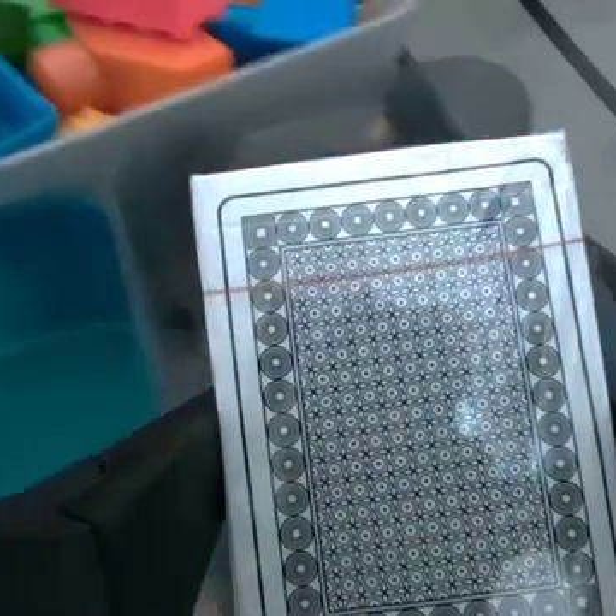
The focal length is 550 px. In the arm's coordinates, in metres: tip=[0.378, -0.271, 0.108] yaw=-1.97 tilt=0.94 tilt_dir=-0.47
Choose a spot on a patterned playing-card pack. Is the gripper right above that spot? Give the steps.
Patterned playing-card pack: at (414, 385)
Where the gripper would land: (408, 404)
Gap right in the image ~ -0.003 m
Gap up in the image ~ -0.004 m
Image right, in the arm's axes = (cos(yaw), sin(yaw)) = (cos(-1.97), sin(-1.97)) = (-0.389, -0.921)
Image up, in the arm's axes = (-sin(yaw), cos(yaw)) = (0.921, -0.389)
Move = gap right * image right + gap up * image up = -0.003 * (-0.389, -0.921) + (-0.004) * (0.921, -0.389) = (-0.003, 0.004) m
Goal = tip + move = (0.378, -0.271) + (-0.003, 0.004) = (0.375, -0.267) m
Length of the move = sqrt((-0.003)**2 + 0.004**2) = 0.005 m
Lined up (within 0.02 m)? 0.005 < 0.02, so yes
